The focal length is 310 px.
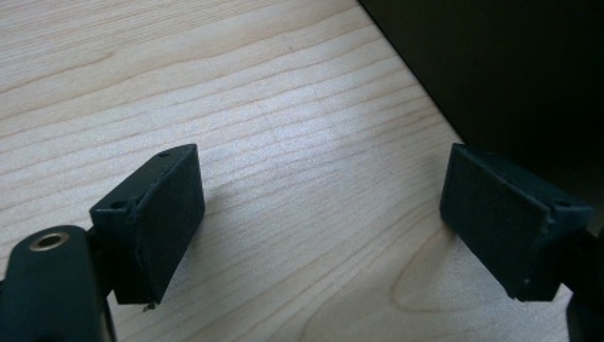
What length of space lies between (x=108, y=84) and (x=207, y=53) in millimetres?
40

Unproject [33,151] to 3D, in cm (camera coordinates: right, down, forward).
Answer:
(-9.6, -0.7, 10.9)

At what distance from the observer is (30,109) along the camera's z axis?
0.116 meters

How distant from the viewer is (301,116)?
11.6 cm

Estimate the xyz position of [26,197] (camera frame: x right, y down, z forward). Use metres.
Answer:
(-0.092, 0.009, 0.102)

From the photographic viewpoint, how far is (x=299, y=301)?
9.0 centimetres

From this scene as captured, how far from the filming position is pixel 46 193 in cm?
10.3

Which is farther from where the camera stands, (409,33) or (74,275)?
(409,33)

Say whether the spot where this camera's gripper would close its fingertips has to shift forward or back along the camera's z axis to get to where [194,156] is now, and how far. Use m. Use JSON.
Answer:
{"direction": "back", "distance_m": 0.022}

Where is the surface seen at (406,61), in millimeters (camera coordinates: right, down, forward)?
(42, -44, 125)

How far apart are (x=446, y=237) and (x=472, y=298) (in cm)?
1.9

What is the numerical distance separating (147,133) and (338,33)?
8.8 centimetres

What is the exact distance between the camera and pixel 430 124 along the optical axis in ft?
0.379

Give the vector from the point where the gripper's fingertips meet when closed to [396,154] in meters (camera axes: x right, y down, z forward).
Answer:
(0.029, -0.001, 0.002)

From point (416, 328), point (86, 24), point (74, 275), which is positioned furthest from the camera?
point (86, 24)

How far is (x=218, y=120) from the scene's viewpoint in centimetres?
11.5

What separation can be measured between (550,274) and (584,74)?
0.141ft

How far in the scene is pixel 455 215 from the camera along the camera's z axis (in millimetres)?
86

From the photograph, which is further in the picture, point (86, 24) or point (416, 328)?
point (86, 24)

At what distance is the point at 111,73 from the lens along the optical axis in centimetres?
12.4

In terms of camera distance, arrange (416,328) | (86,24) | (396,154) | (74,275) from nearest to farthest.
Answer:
(74,275), (416,328), (396,154), (86,24)

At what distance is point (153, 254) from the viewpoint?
0.066 meters

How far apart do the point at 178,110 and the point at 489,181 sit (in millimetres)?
104

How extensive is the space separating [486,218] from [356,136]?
5.3 cm

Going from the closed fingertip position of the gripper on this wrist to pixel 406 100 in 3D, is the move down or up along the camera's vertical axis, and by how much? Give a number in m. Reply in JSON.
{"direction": "up", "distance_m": 0.023}

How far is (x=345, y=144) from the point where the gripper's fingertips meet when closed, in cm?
1.3
